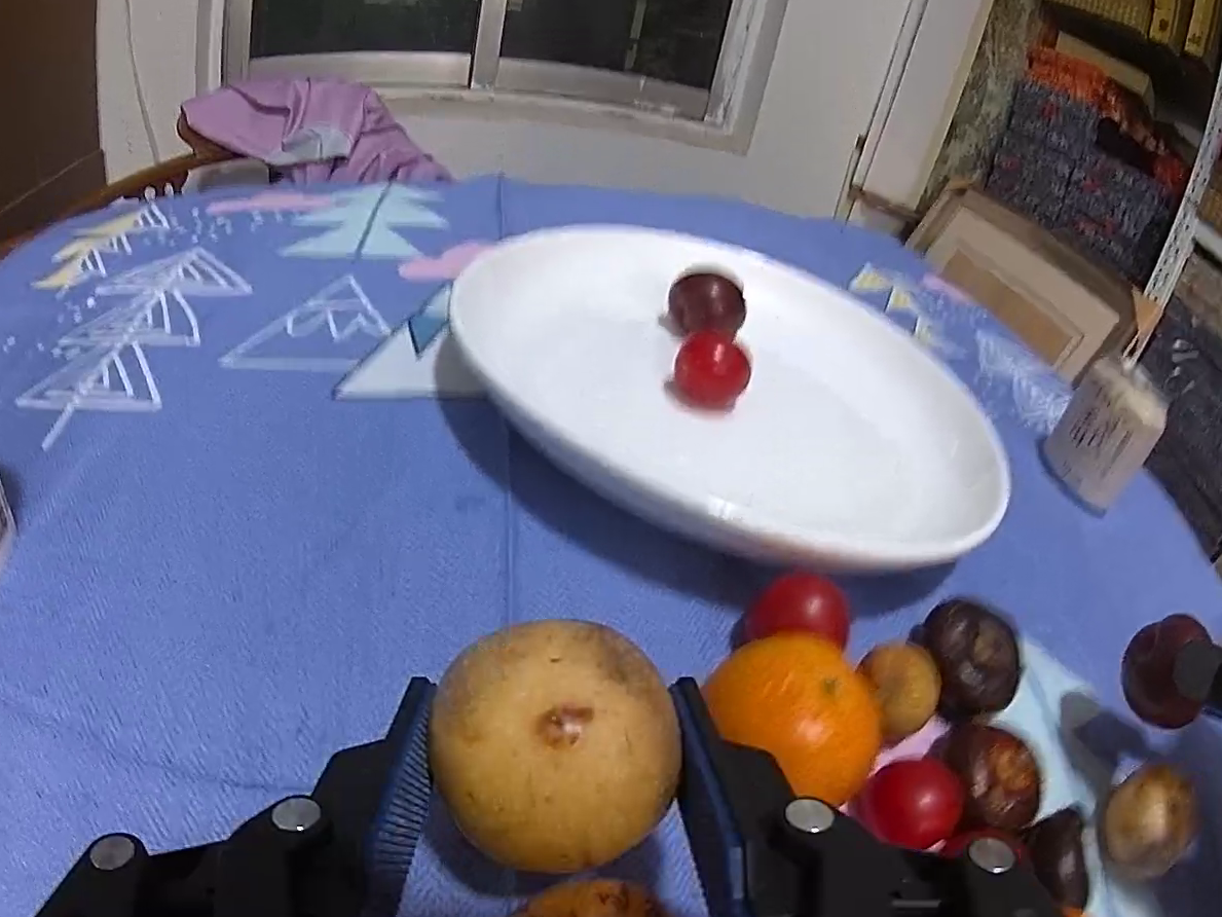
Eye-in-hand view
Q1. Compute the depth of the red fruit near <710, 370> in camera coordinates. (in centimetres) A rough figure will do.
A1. It's 25 cm away.

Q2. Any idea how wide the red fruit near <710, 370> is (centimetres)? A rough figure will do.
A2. Looks like 3 cm.

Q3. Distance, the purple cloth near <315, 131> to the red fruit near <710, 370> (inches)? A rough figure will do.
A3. roughly 34 in

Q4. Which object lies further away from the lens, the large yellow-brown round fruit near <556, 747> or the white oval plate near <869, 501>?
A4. It's the white oval plate.

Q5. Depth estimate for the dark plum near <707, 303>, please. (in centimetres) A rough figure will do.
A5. I'd say 28 cm.

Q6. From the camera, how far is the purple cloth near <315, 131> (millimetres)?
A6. Approximately 768 mm.

